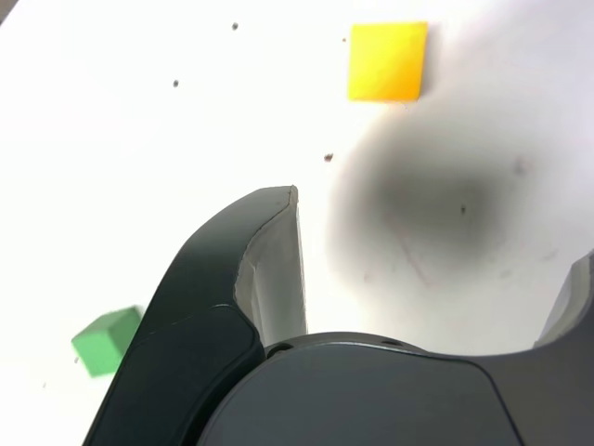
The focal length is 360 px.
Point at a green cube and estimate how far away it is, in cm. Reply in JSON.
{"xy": [105, 340], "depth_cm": 29.5}
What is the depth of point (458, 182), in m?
0.246
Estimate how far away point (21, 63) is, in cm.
27.4
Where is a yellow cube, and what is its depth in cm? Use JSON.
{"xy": [388, 61], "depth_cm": 19.5}
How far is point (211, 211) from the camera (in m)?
0.284
